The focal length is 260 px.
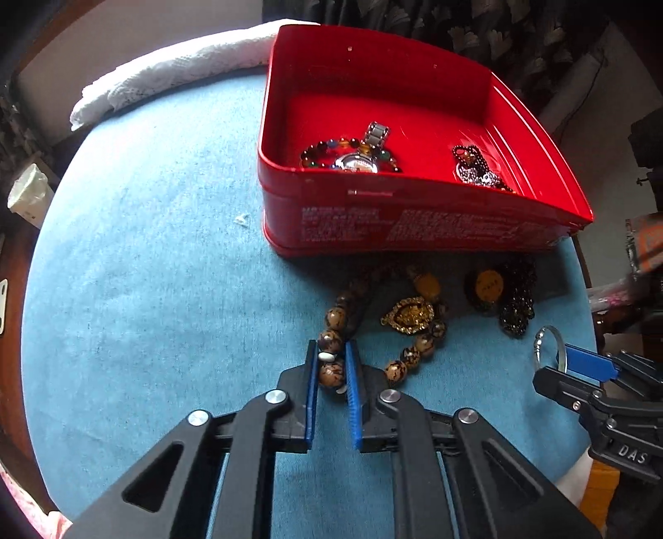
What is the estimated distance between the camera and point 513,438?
0.119 meters

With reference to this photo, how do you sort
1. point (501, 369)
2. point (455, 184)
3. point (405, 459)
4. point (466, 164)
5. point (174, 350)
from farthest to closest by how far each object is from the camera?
point (466, 164)
point (501, 369)
point (174, 350)
point (455, 184)
point (405, 459)

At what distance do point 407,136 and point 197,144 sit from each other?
0.179 meters

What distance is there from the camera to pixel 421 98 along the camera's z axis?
8.89 inches

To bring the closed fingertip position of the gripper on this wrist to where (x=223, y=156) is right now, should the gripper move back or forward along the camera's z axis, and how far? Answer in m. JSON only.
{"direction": "forward", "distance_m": 0.028}

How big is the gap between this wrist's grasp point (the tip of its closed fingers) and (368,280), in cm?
4.1

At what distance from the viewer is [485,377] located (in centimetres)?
13.2

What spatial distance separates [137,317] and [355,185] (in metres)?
0.137

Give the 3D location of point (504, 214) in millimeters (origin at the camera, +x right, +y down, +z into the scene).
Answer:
(92, -36, 109)

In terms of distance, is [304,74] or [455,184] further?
[304,74]

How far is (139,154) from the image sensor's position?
5.99 inches

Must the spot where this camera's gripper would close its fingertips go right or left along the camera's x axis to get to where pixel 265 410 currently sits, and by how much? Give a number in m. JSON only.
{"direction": "left", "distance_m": 0.020}

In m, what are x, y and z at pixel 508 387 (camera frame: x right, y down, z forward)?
(0.120, 0.072, 0.132)

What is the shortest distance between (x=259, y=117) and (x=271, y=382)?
20.1 cm

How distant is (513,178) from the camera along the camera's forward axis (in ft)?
0.674

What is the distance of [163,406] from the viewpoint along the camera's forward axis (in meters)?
0.103

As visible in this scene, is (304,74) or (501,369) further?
(304,74)

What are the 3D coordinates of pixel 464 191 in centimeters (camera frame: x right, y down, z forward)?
(5.6, -3.8, 9.2)

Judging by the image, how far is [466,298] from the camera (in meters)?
0.148

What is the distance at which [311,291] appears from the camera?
0.136m

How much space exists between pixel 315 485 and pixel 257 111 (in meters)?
0.274

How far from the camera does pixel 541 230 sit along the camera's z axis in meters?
0.129

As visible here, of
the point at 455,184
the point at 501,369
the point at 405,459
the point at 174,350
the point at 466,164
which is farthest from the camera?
the point at 466,164

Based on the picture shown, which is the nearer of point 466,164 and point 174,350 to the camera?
point 174,350

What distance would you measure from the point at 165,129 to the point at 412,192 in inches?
8.80

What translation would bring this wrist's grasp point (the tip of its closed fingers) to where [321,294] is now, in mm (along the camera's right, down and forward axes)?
(-5, -28, 6)

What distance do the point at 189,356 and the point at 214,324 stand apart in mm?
23
